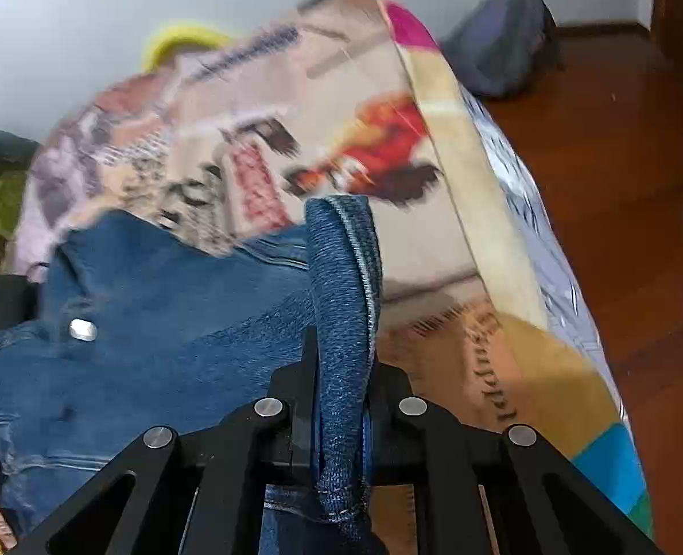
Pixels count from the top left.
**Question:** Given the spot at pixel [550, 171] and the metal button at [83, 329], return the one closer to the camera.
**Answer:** The metal button at [83, 329].

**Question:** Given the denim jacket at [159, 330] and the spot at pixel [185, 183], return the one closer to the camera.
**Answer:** The denim jacket at [159, 330].

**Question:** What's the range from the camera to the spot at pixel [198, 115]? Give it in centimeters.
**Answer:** 43 centimeters.

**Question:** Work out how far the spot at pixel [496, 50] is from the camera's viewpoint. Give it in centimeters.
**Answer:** 87 centimeters.

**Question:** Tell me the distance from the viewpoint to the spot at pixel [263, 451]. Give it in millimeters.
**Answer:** 69 millimeters.

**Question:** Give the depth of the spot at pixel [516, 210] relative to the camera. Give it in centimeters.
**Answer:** 38 centimeters.

